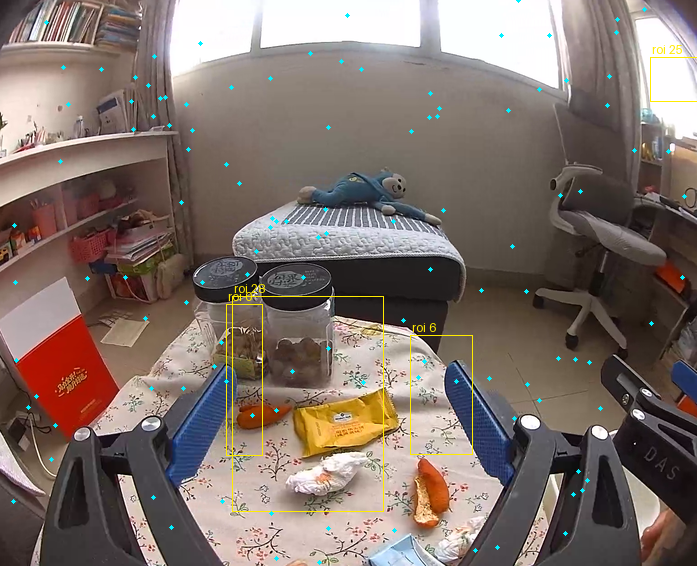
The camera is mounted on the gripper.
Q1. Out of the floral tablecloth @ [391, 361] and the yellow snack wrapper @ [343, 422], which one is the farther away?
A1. The floral tablecloth

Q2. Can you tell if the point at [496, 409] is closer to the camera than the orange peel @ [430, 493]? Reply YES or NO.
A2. YES

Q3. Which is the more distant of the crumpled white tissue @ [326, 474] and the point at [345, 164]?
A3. The point at [345, 164]

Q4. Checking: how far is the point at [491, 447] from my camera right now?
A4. Roughly 68 mm

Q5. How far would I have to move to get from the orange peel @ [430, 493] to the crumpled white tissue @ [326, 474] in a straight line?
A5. Roughly 117 mm

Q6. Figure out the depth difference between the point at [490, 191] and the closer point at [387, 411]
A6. Roughly 778 mm

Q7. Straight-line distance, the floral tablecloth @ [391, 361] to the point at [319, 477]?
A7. Roughly 232 mm

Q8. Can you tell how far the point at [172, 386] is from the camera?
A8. Roughly 340 mm

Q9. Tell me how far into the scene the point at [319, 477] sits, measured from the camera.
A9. Roughly 234 mm

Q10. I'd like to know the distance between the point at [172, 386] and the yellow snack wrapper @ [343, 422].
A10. Roughly 262 mm

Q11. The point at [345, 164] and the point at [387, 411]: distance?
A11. Roughly 1024 mm

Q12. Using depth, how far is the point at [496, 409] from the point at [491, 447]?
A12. Roughly 13 mm

